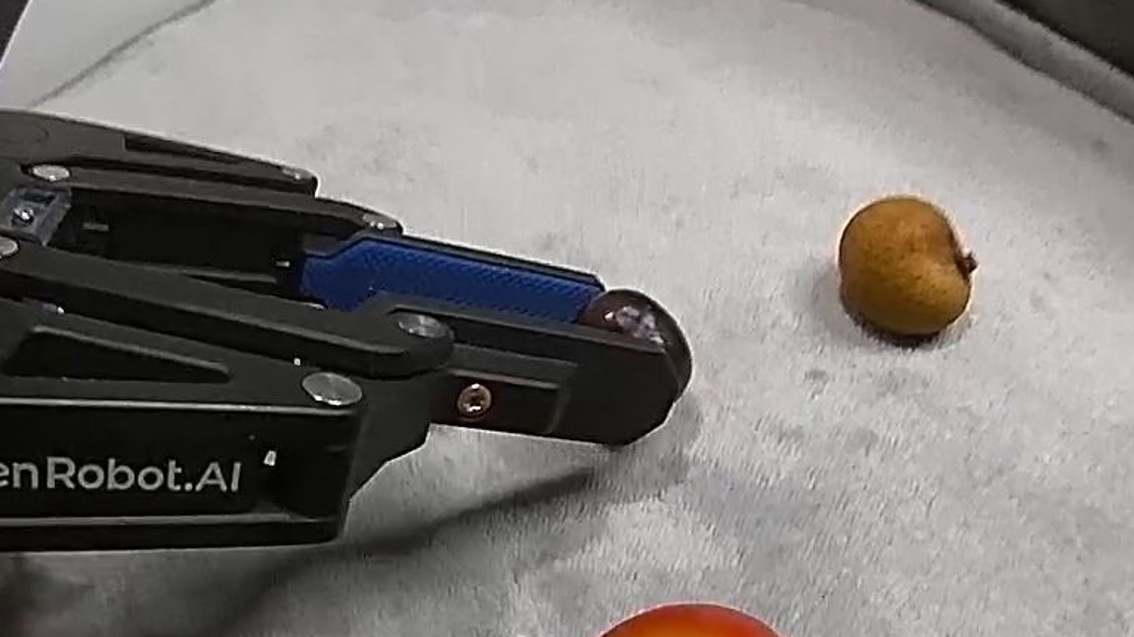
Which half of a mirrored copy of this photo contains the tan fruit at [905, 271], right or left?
left
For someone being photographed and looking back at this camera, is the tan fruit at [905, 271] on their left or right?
left
